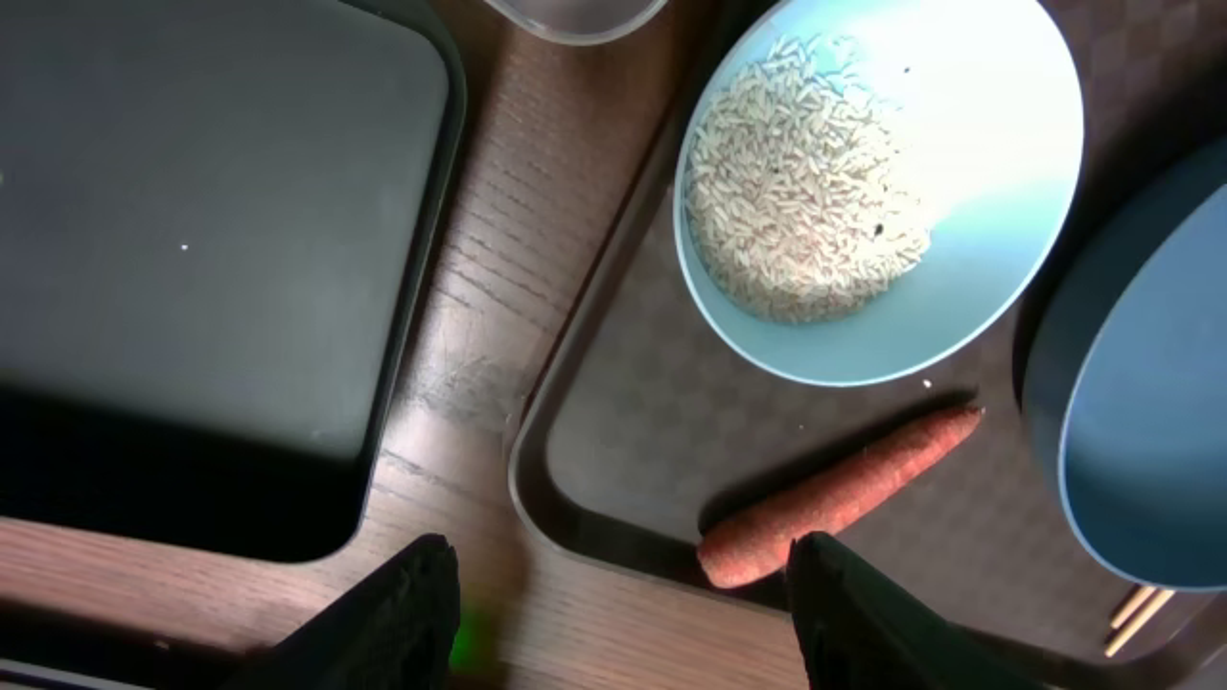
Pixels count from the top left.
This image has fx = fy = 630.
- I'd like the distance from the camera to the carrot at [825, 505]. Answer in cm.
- Somewhere near 25.1 cm.
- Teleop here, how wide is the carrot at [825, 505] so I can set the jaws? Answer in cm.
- Just about 2.2 cm.
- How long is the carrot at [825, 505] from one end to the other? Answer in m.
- My estimate is 0.126 m.
